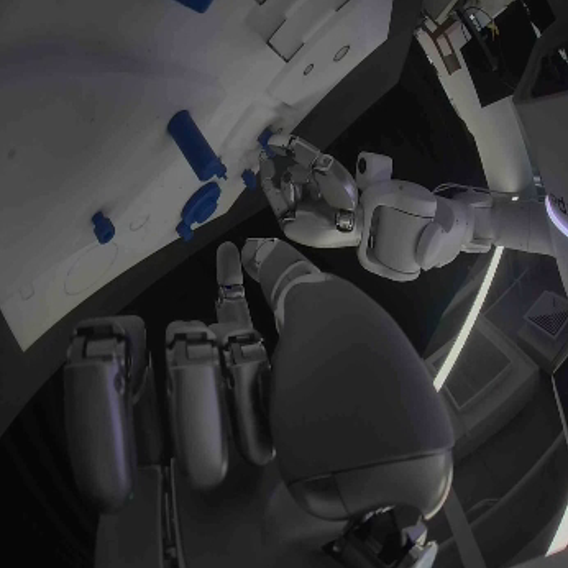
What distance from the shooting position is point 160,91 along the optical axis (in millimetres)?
90

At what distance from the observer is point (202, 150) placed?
12.0cm

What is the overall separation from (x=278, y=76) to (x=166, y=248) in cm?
26.7

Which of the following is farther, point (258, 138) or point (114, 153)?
point (258, 138)

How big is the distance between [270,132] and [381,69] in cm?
33.9

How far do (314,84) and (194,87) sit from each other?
18.3 cm

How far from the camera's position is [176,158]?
15.5 cm

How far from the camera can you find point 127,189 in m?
0.13

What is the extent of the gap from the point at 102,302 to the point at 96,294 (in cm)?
4.2

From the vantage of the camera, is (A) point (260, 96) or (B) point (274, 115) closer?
(A) point (260, 96)

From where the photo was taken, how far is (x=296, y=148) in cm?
23.7

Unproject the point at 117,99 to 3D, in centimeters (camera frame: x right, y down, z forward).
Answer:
(-7.6, -7.0, 7.1)

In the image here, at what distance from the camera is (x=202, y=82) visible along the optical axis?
112 millimetres

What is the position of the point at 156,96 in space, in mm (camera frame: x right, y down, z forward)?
(-67, -81, 90)

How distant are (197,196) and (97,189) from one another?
0.527ft

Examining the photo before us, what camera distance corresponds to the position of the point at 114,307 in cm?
29.9

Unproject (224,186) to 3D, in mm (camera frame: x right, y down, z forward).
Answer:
(-89, -118, 312)

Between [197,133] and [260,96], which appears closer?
[197,133]

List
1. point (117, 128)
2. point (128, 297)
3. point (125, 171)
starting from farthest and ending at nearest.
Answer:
point (128, 297) > point (125, 171) > point (117, 128)

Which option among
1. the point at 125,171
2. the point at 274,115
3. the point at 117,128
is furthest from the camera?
the point at 274,115

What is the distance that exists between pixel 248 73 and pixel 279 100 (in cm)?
7.9

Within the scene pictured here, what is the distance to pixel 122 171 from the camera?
0.11 m

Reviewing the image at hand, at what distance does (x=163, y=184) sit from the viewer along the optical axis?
0.564ft
